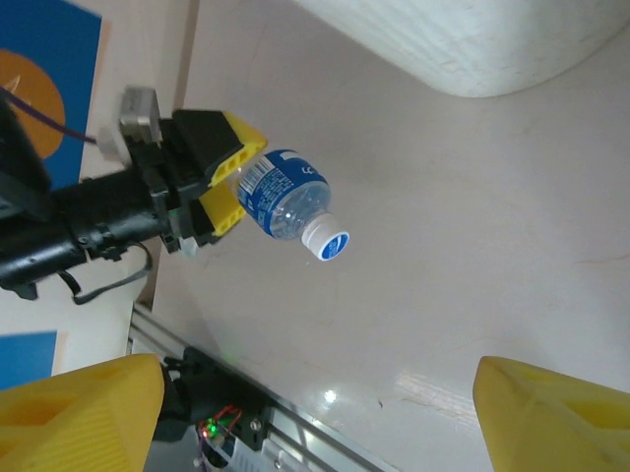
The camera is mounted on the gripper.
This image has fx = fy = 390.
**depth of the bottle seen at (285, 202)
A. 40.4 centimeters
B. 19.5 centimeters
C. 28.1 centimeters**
C. 28.1 centimeters

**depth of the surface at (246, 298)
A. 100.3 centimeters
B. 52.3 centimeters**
B. 52.3 centimeters

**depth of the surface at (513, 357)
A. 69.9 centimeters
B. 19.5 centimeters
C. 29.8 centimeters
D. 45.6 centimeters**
C. 29.8 centimeters

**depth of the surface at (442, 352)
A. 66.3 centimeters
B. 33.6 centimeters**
B. 33.6 centimeters

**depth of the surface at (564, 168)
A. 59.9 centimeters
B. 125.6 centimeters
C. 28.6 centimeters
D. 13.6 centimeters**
C. 28.6 centimeters

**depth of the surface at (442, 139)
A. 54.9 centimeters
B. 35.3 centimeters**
B. 35.3 centimeters

